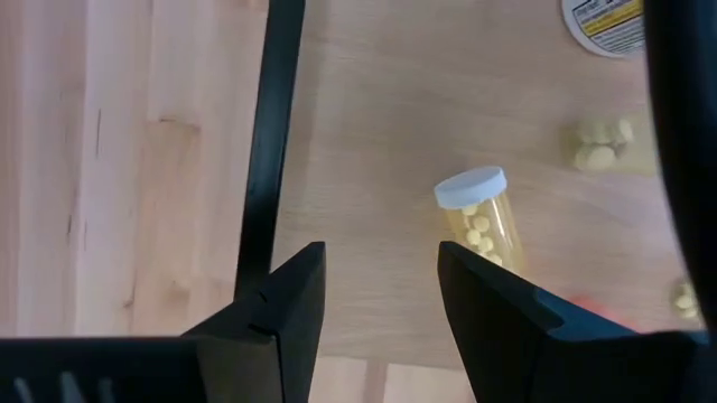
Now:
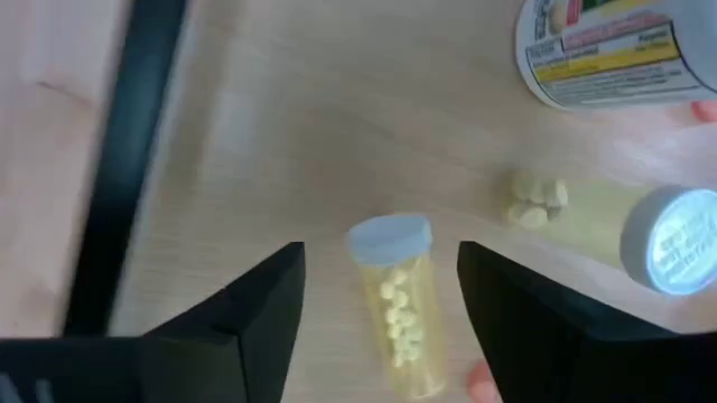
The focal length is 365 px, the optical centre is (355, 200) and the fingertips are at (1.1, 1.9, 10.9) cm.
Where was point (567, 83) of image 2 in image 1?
[614, 31]
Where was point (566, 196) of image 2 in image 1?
[630, 132]
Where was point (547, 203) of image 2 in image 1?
[613, 141]
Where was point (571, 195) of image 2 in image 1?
[635, 130]
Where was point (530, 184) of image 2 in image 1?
[594, 128]
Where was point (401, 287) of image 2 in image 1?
[482, 221]
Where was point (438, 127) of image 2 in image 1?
[501, 90]
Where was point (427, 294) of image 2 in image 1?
[506, 226]
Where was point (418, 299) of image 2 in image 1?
[497, 230]
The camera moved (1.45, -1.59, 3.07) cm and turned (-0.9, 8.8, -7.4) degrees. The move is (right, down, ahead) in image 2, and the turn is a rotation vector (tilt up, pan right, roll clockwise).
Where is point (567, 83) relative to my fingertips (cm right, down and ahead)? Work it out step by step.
Match in image 1: (614, 31)
Lens distortion: small
Corrected for the turn = (614, 31) rotated by (0.9, -8.8, 7.4) degrees = (556, 68)
Shift in y = 68 - 83 = -15 px
Pixels from centre = 68 - 200 = -132 px
Depth = (focal length * move down - pixels from centre * move ahead) / shift = (365 * (-1.59) - (-132) * 3.07) / (-15) = (-580.35 - (-405.24)) / (-15) = -175.11 / (-15) = 11.7 cm
Right of the camera = (x - centre x) * depth / focal length = (567 - 355) * 11.7 / 365 = 6.8 cm
Down from the camera = (y - centre y) * depth / focal length = (83 - 200) * 11.7 / 365 = -3.8 cm
From the fingertips = (right, down, depth) - fingertips = (6.8, -3.8, 11.7) - (1.1, 1.9, 10.9) = (5.7, -5.7, 0.8) cm
Would the fingertips close on that exact spot? no
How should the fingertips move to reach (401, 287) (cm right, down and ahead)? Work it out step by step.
Match in image 1: (482, 221)
Lens distortion: small
Corrected for the turn = (482, 221) rotated by (0.9, -8.8, 7.4) degrees = (419, 227)
Shift in y = 227 - 287 = -60 px
Pixels from centre = 227 - 200 = 27 px
Depth = (focal length * move down - pixels from centre * move ahead) / shift = (365 * (-1.59) - 27 * 3.07) / (-60) = (-580.35 - 82.89) / (-60) = -663.24 / (-60) = 11.1 cm
Right of the camera = (x - centre x) * depth / focal length = (401 - 355) * 11.1 / 365 = 1.4 cm
Down from the camera = (y - centre y) * depth / focal length = (287 - 200) * 11.1 / 365 = 2.6 cm
From the fingertips = (right, down, depth) - fingertips = (1.4, 2.6, 11.1) - (1.1, 1.9, 10.9) = (0.3, 0.7, 0.2) cm
Would the fingertips close on that exact spot? yes
